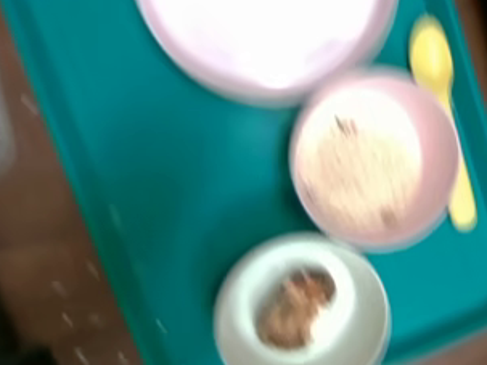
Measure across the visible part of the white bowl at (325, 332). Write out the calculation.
Actual size ≈ 12.2 cm
Edges: (222, 287), (382, 358)
Size in the image = sqrt((382 - 222)^2 + (358 - 287)^2) = 175 px
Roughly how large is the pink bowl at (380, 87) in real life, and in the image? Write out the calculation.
Actual size ≈ 12.3 cm
Edges: (347, 241), (400, 72)
Size in the image = sqrt((400 - 347)^2 + (241 - 72)^2) = 177 px
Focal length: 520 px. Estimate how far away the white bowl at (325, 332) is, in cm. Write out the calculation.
Distance from the camera = focal length * actual size / size in the image = 520 * 12.2 / 175 = 36.3 cm
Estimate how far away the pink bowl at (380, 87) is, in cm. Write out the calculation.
Distance from the camera = focal length * actual size / size in the image = 520 * 12.3 / 177 = 36.1 cm
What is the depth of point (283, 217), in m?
0.393
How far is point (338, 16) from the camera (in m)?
0.383
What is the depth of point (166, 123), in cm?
37.4
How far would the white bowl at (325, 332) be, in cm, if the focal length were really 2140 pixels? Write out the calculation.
Distance from the camera = focal length * actual size / size in the image = 2140 * 12.2 / 175 = 149.2 cm
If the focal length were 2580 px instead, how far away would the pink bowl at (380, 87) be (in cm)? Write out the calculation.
Distance from the camera = focal length * actual size / size in the image = 2580 * 12.3 / 177 = 179.3 cm
